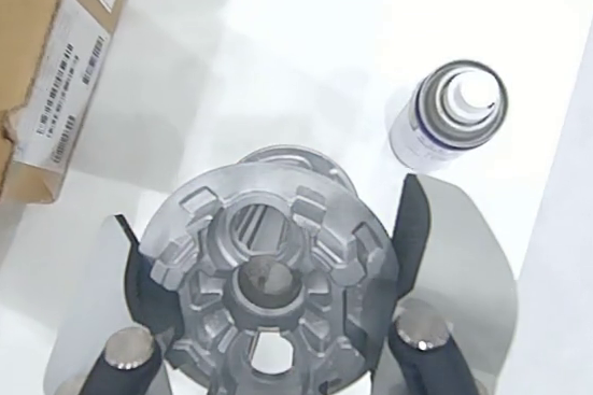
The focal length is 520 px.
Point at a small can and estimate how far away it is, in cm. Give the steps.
Pixel: (456, 109)
Opposite edges: (423, 79), (470, 150)
Size in pixels = √((470 − 423)² + (150 − 79)²) = 85 px
Physical size ≈ 4.2 cm
Distance from the camera = focal length × physical size ÷ size in pixels = 520 × 4.2 ÷ 85 = 25.7 cm
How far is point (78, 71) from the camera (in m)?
0.337
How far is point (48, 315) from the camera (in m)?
0.367
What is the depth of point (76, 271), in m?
0.367
